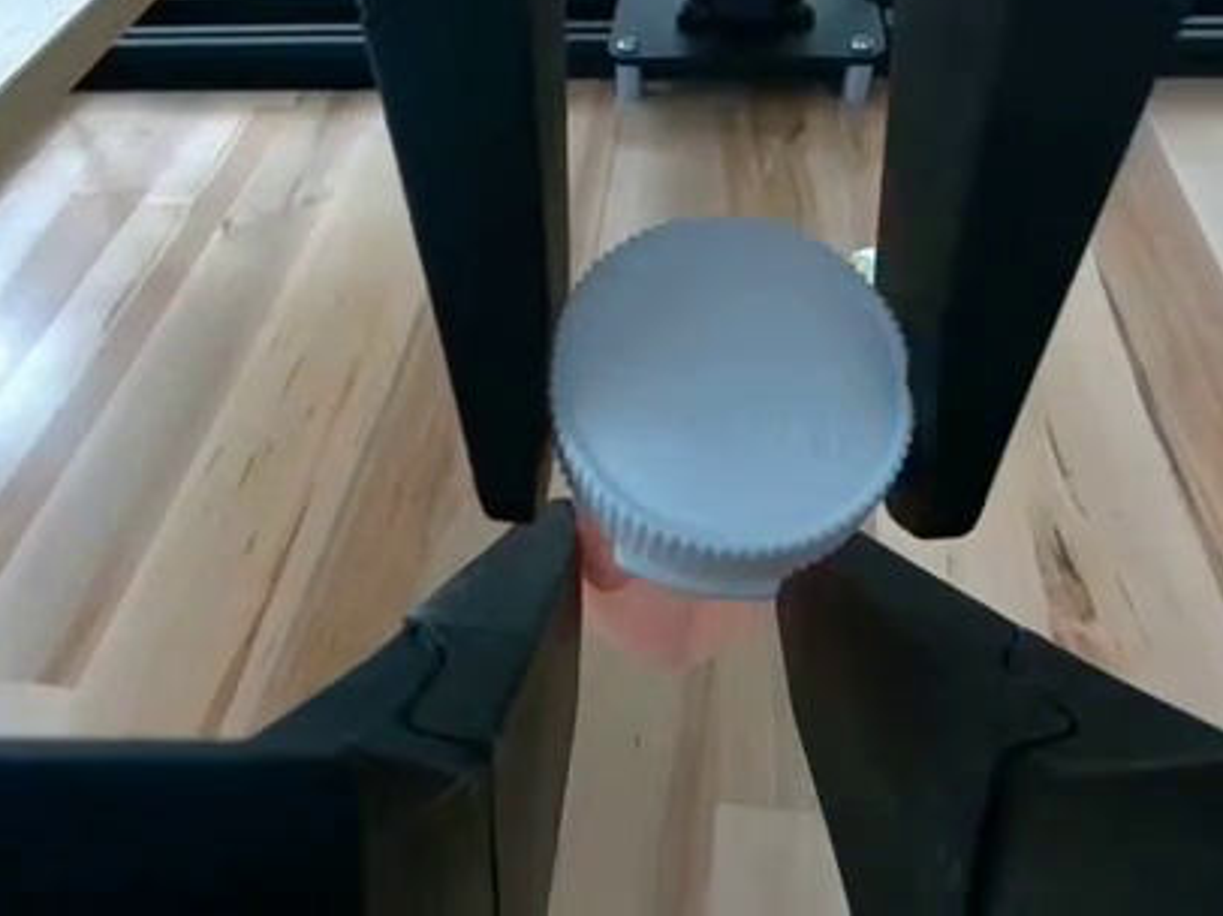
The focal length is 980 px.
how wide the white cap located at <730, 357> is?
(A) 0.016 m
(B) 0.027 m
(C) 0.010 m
B

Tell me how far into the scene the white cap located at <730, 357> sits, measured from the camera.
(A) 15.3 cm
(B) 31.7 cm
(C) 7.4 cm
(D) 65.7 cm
C

